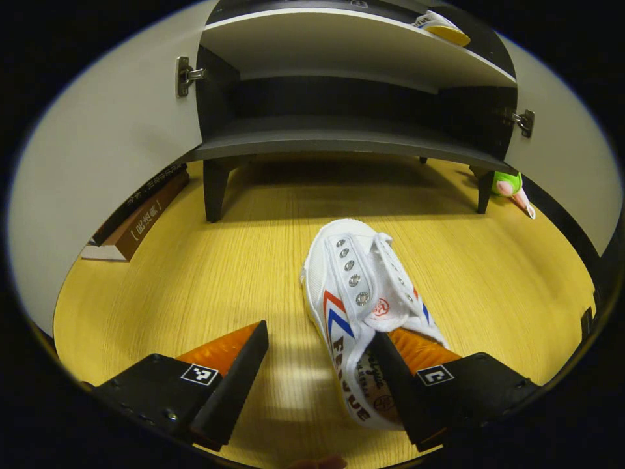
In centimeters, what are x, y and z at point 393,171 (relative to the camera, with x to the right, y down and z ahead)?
(17.2, -15.4, 40.3)

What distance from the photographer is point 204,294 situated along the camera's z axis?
19.4 centimetres

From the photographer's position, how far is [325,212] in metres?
0.293

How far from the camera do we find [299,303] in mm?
187

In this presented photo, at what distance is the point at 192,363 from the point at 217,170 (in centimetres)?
25.2

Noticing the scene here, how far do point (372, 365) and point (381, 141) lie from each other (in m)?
0.242

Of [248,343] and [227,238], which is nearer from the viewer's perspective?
[248,343]

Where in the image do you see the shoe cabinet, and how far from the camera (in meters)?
[340,141], 0.202 meters

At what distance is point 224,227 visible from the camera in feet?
0.907

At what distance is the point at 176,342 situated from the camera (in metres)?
0.146

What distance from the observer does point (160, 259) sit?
22.9 centimetres

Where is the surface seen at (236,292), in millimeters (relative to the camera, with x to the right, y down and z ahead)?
(-79, 68, 197)

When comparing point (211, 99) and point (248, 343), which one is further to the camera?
point (211, 99)

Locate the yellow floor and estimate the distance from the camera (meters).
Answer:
(203, 279), 0.208 meters

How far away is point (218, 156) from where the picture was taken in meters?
0.199

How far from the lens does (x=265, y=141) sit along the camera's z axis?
0.646 feet

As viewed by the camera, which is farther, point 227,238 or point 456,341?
point 227,238

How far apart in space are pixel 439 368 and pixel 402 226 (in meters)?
0.226

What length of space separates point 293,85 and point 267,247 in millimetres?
376
